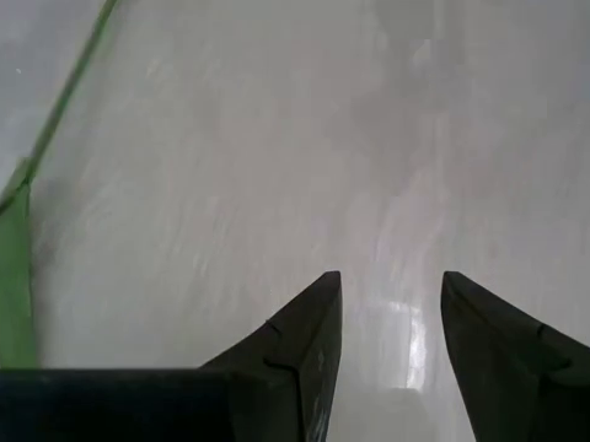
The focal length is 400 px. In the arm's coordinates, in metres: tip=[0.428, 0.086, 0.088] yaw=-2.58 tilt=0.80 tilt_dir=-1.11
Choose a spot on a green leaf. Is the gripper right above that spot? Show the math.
Green leaf: pixel (1, 241)
Going straight down, the gripper lands at: (360, 337)
Offset right in the picture ≈ -0.153 m
Offset up in the picture ≈ 0.033 m
Picture right, in the arm's axes = (cos(yaw), sin(yaw)) = (cos(-2.58), sin(-2.58)) = (-0.846, -0.533)
Picture up, in the arm's axes = (-sin(yaw), cos(yaw)) = (0.533, -0.846)
Move = offset right · picture right + offset up · picture up = -0.153 · (-0.846, -0.533) + 0.033 · (0.533, -0.846) = (0.147, 0.054) m
Goal = tip + move = (0.428, 0.086) + (0.147, 0.054) = (0.575, 0.140) m
Length of the move = √(0.147² + 0.054²) = 0.157 m
Lined up (within 0.02 m)? 0.157 ≥ 0.02, so no
